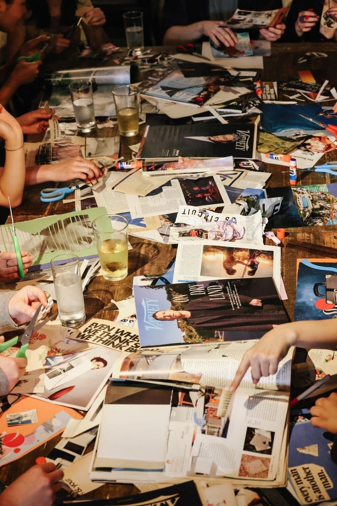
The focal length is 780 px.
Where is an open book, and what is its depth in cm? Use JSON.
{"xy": [193, 419], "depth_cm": 110.0}
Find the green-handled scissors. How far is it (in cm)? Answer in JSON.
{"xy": [16, 246], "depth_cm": 136.3}
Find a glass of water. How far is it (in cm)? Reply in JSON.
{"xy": [68, 289], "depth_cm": 127.6}
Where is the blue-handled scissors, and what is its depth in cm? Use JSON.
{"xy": [58, 193], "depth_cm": 162.3}
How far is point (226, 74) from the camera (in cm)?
208.5
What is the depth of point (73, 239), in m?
1.474
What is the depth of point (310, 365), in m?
1.191
